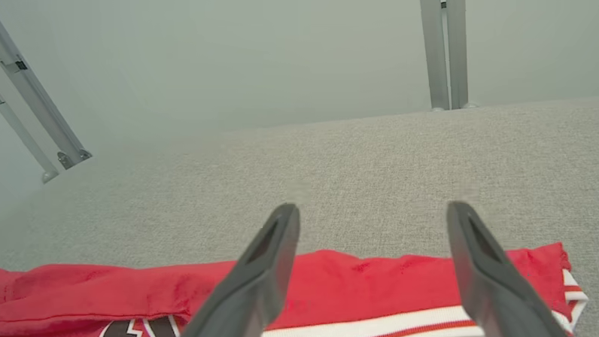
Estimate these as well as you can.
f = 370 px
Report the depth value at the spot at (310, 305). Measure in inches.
about 8.4 in

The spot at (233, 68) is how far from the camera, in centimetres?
about 83.4 cm

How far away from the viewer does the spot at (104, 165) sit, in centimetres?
about 58.1 cm

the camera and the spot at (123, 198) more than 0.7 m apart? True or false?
false

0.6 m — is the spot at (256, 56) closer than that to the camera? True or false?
false

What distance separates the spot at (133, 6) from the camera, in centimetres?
about 82.4 cm

